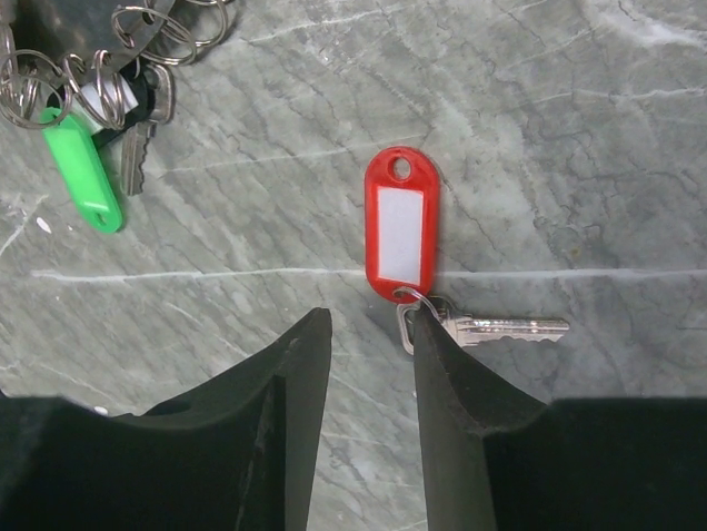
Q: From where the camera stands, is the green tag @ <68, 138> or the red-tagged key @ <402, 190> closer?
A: the red-tagged key
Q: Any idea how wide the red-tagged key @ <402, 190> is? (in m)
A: 0.021m
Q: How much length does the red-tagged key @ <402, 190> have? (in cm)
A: 4.9cm
